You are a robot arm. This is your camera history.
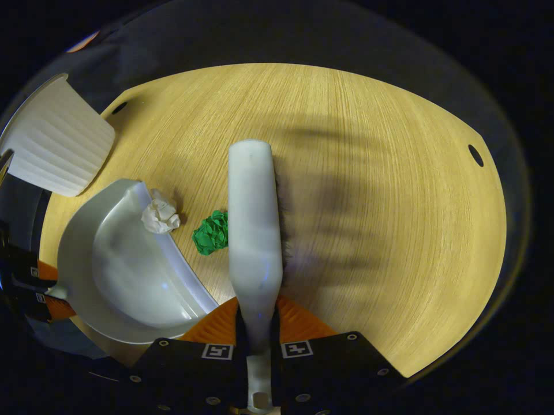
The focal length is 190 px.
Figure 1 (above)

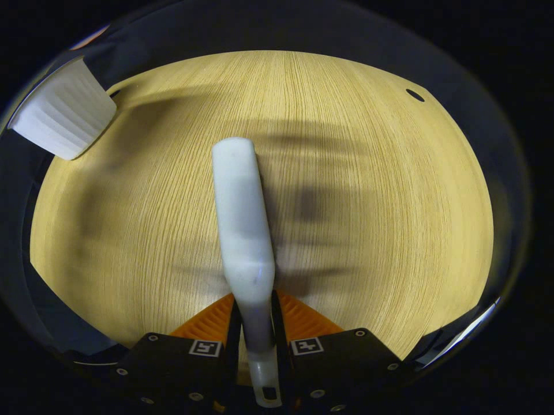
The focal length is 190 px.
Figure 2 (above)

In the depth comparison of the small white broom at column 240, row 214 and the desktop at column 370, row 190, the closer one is the small white broom.
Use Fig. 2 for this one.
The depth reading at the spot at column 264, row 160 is 18.2 centimetres.
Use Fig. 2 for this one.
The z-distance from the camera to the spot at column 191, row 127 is 19.5 centimetres.
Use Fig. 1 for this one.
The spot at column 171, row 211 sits 15.0 centimetres from the camera.
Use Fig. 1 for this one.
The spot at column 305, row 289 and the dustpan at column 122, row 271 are 20.0 centimetres apart.
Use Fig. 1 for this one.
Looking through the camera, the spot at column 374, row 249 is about 14.6 centimetres away.
